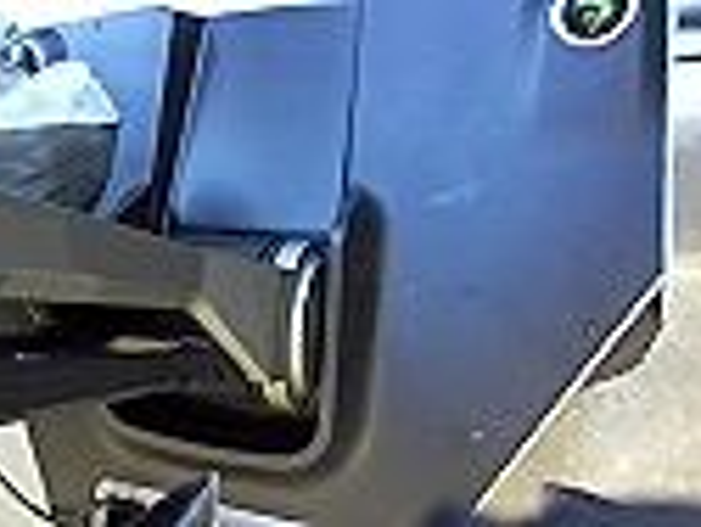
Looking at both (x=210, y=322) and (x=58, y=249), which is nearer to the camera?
(x=58, y=249)

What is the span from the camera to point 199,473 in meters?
0.417

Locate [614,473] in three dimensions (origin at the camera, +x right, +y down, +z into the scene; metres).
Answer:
(0.315, 0.254, 0.638)

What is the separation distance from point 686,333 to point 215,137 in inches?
22.86

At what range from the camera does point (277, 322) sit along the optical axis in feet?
1.103

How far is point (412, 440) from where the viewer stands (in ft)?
1.270

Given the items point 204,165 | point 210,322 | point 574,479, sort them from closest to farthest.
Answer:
point 210,322 → point 204,165 → point 574,479

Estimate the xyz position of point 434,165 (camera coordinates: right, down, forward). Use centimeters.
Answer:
(6.6, -7.8, 40.9)

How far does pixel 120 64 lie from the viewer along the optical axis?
501 millimetres

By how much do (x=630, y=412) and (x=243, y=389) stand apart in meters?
0.519

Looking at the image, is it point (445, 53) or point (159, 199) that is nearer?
point (445, 53)

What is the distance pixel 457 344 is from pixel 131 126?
1.231 ft

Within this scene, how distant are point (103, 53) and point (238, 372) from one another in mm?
384

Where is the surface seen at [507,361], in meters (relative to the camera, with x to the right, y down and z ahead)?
(0.114, 0.072, 0.382)

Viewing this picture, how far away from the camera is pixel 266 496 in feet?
1.272

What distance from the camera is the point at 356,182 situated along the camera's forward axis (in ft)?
1.380

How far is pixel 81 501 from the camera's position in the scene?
0.486 m

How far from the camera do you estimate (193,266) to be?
0.870 feet

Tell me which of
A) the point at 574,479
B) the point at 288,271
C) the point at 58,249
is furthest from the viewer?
the point at 574,479

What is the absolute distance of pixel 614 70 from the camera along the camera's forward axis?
1.276 feet

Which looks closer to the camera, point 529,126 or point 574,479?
point 529,126

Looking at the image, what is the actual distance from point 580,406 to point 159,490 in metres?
0.496

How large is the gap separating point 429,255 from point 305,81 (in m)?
0.204
